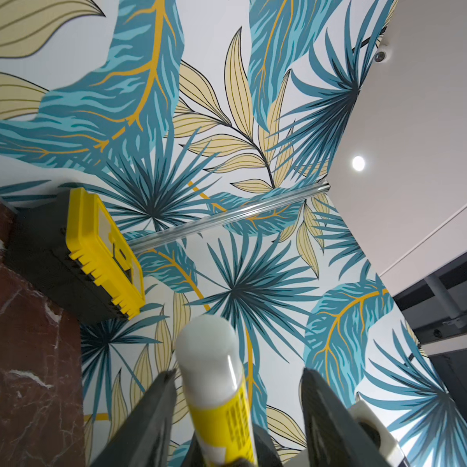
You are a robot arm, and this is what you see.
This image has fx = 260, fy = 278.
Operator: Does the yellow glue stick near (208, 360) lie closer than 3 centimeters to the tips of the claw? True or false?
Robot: True
